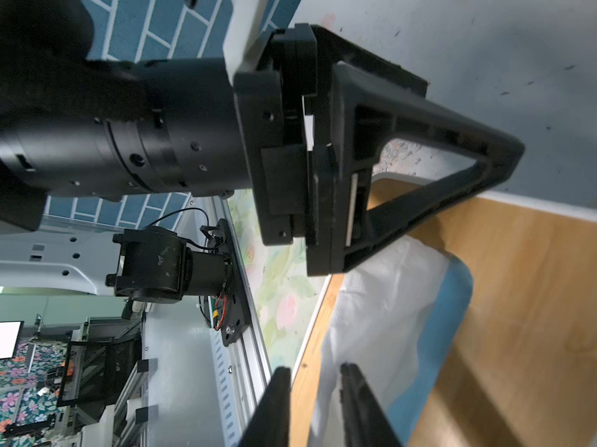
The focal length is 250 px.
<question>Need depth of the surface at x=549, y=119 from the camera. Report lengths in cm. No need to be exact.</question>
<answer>Approximately 15 centimetres.</answer>
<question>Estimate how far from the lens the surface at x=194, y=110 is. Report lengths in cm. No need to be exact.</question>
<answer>Around 10 centimetres.</answer>
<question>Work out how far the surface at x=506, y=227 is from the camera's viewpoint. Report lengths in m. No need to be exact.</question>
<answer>0.10 metres or so.</answer>
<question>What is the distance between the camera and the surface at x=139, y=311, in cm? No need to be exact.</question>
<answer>About 78 centimetres from the camera.</answer>
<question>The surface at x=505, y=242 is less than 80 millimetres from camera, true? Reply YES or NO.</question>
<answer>NO</answer>
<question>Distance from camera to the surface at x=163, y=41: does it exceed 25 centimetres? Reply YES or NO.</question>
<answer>YES</answer>
